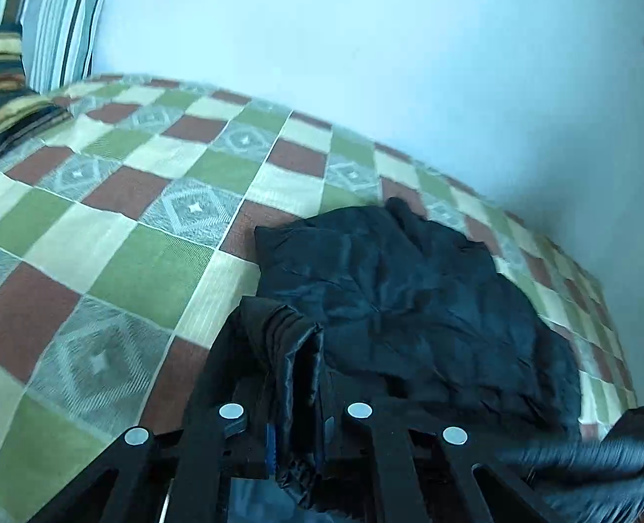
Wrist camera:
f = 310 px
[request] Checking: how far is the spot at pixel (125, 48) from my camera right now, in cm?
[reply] Depth: 57.5 centimeters.
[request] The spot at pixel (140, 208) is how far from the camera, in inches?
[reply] Maybe 12.2 inches.
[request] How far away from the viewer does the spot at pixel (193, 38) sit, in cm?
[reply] 57.3 centimeters, roughly.
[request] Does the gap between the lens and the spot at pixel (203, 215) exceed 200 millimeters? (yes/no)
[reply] yes
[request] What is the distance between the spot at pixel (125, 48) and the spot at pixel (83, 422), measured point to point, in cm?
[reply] They're about 92.8 centimeters apart.
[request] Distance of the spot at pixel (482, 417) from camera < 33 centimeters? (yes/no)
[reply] yes
